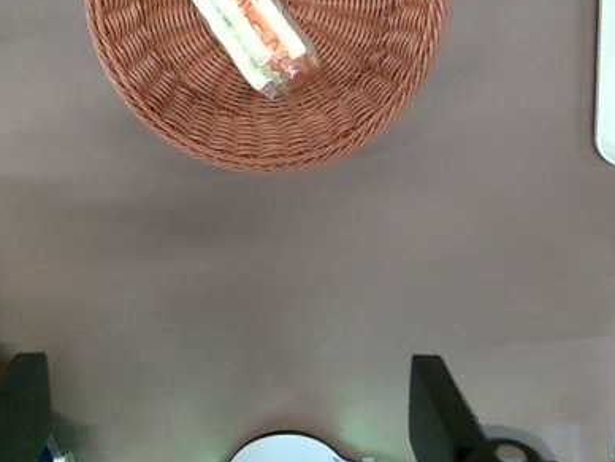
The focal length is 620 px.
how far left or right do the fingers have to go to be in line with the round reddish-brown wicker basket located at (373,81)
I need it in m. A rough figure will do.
right: 0.10 metres
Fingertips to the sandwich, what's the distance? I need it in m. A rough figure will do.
approximately 0.34 metres
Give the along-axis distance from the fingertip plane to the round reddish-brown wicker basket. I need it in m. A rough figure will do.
approximately 0.40 metres
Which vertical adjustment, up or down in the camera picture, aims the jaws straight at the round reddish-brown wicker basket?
up
